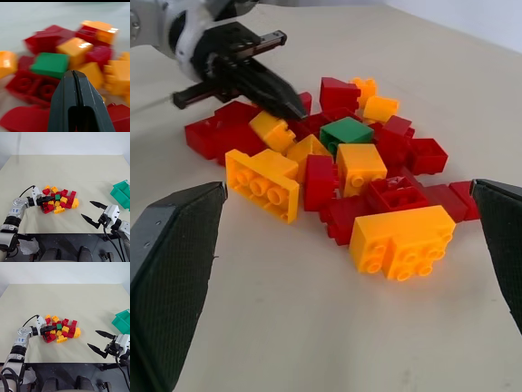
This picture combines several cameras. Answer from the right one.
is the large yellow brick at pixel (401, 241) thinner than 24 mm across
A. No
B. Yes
A.
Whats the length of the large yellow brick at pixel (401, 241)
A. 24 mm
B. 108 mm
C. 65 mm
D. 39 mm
C.
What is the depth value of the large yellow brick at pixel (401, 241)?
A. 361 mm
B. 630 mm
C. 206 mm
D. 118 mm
C.
